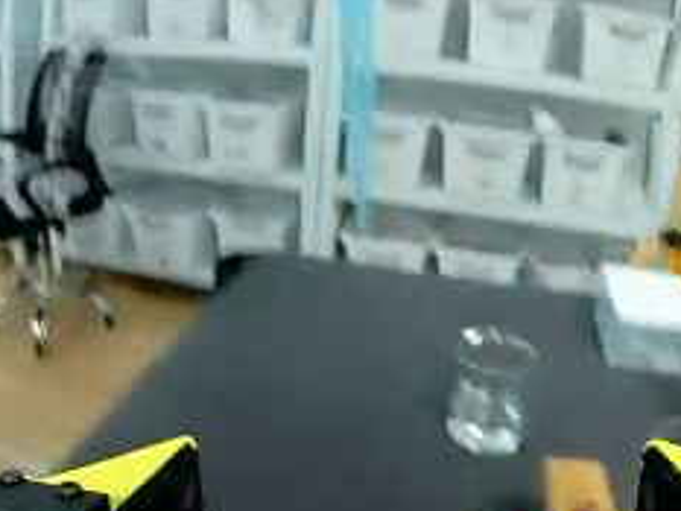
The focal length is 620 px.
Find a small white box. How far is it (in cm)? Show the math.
Pixel: (486, 162)
Edges: (446, 157), (525, 168)
Span in pixels = √((525 - 446)² + (168 - 157)²) = 80 px
Real span ≈ 24.4 cm
Depth = focal length × real span / span in pixels = 620 × 24.4 / 80 = 189.1 cm
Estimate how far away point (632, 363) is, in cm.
62.8
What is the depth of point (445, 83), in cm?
222.6
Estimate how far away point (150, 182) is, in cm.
240.9
